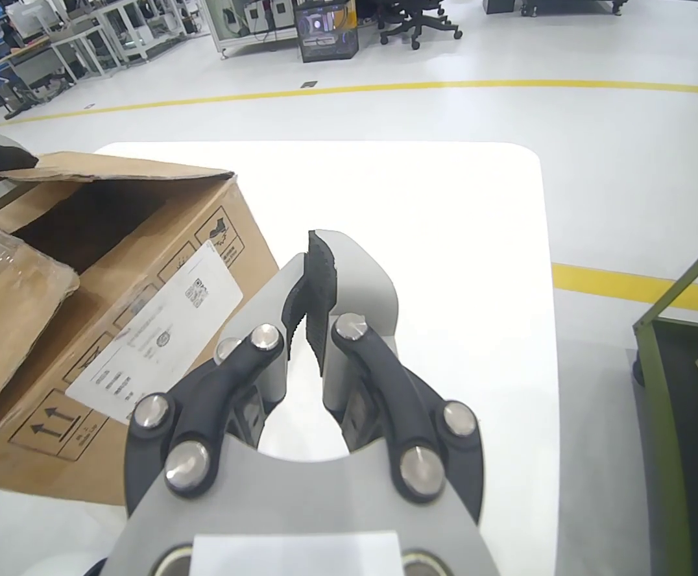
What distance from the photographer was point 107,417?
188mm

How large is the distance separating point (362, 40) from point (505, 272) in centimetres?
319.7

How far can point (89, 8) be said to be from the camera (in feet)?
10.53

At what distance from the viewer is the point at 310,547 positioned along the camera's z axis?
0.181 feet

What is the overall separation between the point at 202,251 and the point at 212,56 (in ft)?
13.80

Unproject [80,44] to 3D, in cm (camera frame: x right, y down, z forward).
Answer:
(-376.4, -341.5, 345.9)

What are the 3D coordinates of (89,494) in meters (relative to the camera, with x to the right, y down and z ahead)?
(-0.172, 0.139, 0.190)

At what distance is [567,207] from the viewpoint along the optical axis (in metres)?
1.20

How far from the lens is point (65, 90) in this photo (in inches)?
140.01

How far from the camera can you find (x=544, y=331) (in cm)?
30.0

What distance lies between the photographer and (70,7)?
3.30 metres

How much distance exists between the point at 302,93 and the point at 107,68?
13.048 ft

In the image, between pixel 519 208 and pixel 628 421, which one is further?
pixel 628 421

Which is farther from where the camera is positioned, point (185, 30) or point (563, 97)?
point (185, 30)

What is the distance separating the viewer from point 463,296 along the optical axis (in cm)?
33.1

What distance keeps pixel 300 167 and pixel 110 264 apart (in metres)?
0.37

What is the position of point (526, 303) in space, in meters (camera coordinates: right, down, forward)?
(0.168, 0.015, 0.319)

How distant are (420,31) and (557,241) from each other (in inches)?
89.58

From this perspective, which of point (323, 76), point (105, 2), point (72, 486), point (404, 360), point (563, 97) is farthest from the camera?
point (105, 2)

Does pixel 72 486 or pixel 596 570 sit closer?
pixel 72 486

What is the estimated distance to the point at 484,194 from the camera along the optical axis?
1.351 ft

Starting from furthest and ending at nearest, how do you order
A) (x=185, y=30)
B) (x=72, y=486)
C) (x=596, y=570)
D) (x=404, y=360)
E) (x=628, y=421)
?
(x=185, y=30)
(x=628, y=421)
(x=596, y=570)
(x=404, y=360)
(x=72, y=486)

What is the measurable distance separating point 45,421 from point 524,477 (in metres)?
0.31
